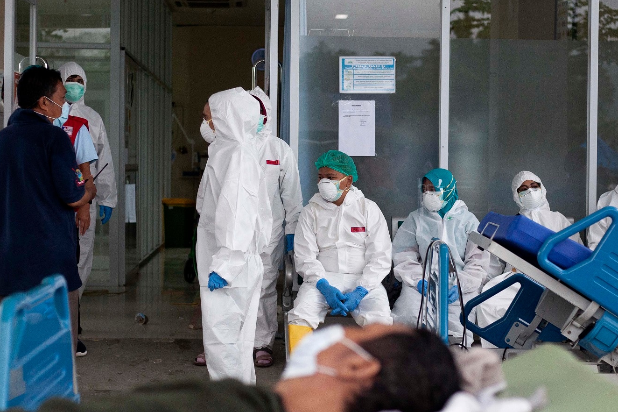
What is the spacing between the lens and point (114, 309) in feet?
21.0

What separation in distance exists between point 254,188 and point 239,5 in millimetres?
7398

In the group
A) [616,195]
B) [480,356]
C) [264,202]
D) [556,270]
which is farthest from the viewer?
[616,195]

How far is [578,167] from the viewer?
16.9 ft

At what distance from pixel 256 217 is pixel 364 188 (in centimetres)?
131

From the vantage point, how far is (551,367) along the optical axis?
1.77 meters

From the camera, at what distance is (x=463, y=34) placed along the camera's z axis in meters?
5.09

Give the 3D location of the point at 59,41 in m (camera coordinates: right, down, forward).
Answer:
(-2.31, -1.52, 7.14)

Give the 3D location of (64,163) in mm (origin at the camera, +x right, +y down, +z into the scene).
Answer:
(-1082, -186, 3401)

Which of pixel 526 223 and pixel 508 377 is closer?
pixel 508 377

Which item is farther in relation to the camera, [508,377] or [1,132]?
[1,132]

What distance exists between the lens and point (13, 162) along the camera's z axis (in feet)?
11.0

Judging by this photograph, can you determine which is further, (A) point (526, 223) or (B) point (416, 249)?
(B) point (416, 249)

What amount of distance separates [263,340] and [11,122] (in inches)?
85.9

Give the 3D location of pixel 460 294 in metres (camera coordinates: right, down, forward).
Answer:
(0.68, 0.40, 3.42)

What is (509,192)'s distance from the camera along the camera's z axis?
512 cm

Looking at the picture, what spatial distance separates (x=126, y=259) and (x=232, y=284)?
437cm

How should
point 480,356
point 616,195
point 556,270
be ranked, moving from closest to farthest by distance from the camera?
1. point 480,356
2. point 556,270
3. point 616,195

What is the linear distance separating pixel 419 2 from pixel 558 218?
1676mm

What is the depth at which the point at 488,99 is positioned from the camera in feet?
16.8

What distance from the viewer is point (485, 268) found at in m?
4.39

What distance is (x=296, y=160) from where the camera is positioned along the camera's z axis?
496 cm

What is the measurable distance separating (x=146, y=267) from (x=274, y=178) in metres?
4.63
